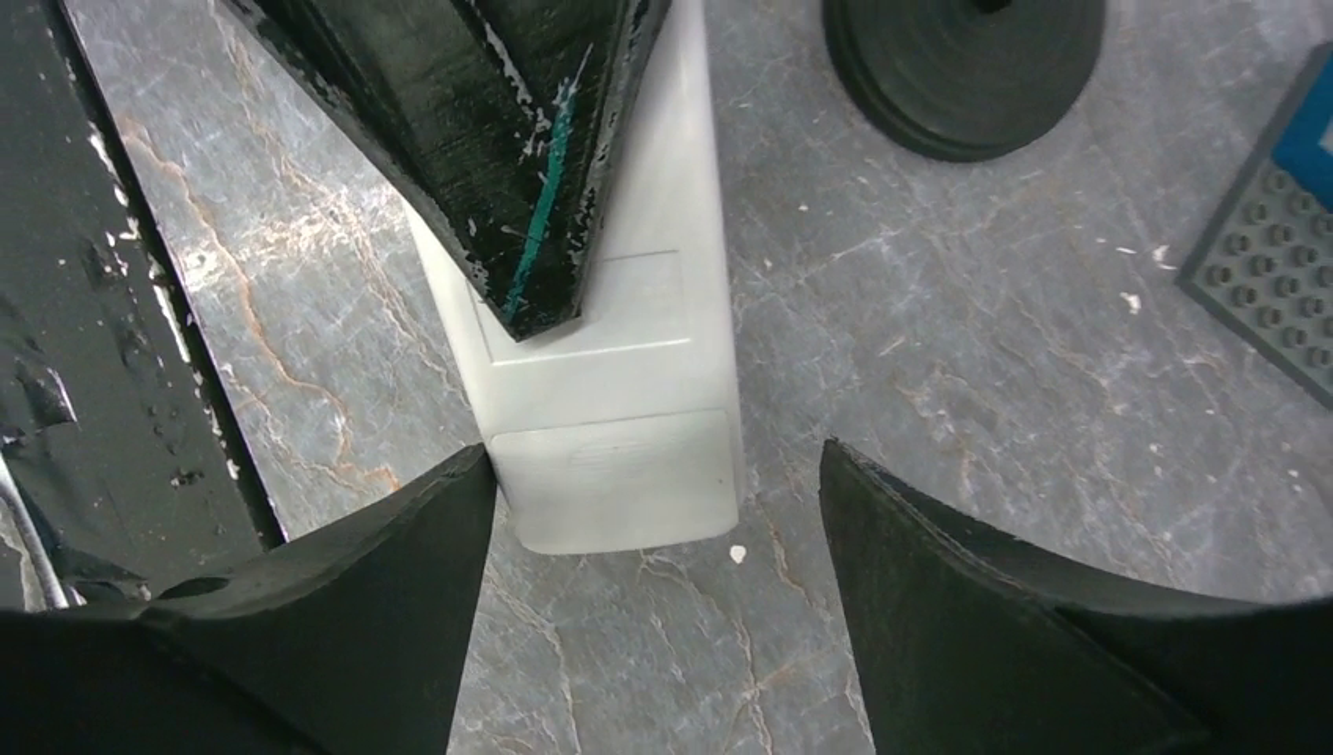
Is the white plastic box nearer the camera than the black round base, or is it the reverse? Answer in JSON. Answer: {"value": "white plastic box"}
